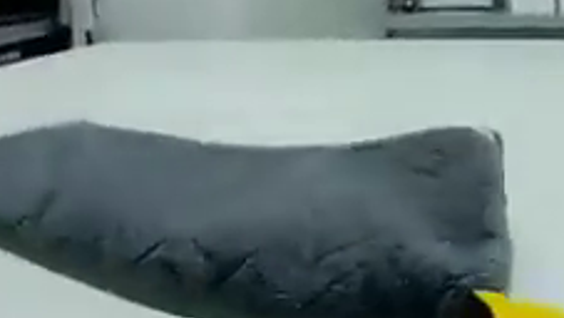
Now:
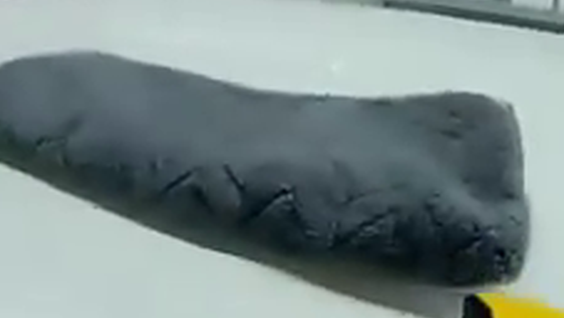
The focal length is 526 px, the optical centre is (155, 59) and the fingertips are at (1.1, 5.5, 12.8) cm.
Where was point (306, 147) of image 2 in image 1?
[282, 204]
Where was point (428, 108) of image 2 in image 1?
[410, 147]
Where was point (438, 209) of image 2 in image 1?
[403, 262]
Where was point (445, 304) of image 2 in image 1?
out of view
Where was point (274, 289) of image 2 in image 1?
out of view
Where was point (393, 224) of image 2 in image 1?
[361, 281]
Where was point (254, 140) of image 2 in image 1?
[230, 202]
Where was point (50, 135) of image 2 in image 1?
[30, 213]
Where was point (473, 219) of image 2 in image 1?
[443, 267]
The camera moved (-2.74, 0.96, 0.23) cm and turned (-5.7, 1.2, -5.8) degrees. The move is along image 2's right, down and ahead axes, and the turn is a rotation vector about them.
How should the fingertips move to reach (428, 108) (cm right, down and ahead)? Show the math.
In image 1: (410, 147)
Lens distortion: too large to triangulate
Depth by eye ~ 29.4 cm
Right of the camera ~ 16.9 cm
Down from the camera ~ 3.0 cm
Offset = (right, down, depth) - fingertips = (16.9, 3.0, 29.4) - (1.1, 5.5, 12.8) = (15.8, -2.5, 16.6) cm
Is that point where the fingertips would close? no
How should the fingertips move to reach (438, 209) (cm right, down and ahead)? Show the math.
In image 1: (403, 262)
Lens distortion: too large to triangulate
Depth by eye ~ 18.8 cm
Right of the camera ~ 11.6 cm
Down from the camera ~ 6.2 cm
Offset = (right, down, depth) - fingertips = (11.6, 6.2, 18.8) - (1.1, 5.5, 12.8) = (10.5, 0.7, 6.0) cm
Is that point where the fingertips would close? no
